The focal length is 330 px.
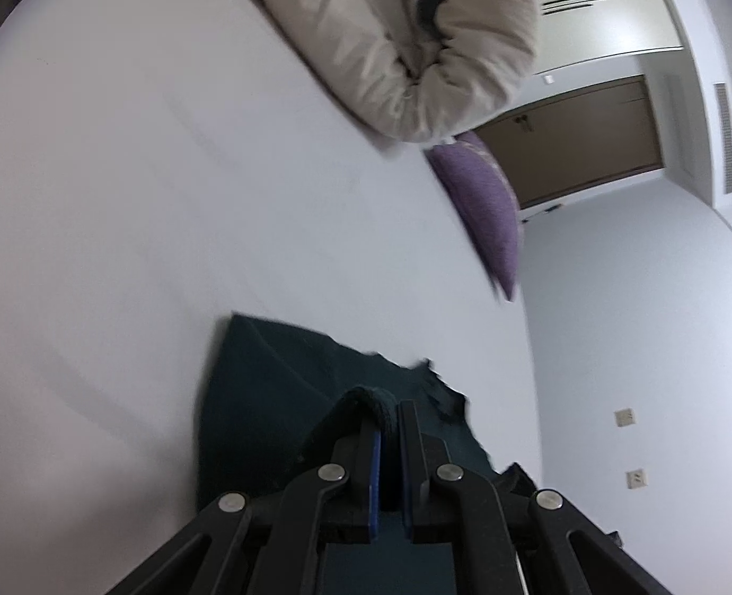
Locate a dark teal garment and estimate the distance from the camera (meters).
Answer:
(270, 396), 0.170 meters

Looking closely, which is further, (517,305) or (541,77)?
(541,77)

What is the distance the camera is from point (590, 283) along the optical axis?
1.78 metres

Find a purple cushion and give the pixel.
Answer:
(484, 211)

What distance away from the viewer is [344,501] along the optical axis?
0.07 m

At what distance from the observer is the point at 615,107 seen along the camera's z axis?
171.5 cm

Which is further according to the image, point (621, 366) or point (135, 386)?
point (621, 366)

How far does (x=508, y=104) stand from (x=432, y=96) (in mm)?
108

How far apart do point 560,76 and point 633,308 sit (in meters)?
1.79

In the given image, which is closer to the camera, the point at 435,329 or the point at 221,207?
the point at 221,207

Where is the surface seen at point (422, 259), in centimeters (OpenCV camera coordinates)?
(7.8, -5.4, 44.8)

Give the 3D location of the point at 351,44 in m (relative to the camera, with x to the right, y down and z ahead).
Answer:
(-0.025, -0.328, 0.326)

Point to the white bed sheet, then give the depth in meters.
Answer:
(121, 195), 0.133 meters

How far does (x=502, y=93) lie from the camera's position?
343 millimetres

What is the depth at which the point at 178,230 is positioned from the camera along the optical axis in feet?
0.53

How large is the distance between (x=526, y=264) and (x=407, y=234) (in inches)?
84.59

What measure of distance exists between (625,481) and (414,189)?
154.9 cm

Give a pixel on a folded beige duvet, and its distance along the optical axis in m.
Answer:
(418, 46), 0.377 m

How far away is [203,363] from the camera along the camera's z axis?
153 millimetres

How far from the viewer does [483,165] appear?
28.50 inches

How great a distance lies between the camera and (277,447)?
0.16 m
